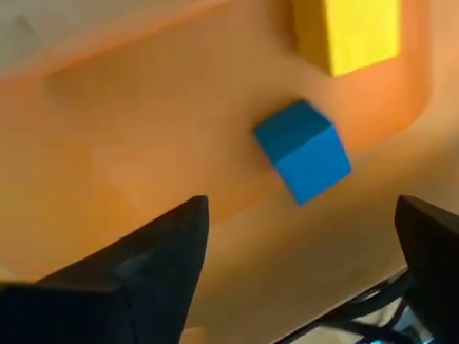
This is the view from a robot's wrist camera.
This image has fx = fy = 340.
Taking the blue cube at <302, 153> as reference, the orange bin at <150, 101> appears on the left side in the photo.
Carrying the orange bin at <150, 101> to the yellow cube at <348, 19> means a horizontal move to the right in the frame.
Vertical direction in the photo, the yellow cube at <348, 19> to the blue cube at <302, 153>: down.
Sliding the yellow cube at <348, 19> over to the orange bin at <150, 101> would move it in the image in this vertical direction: down.
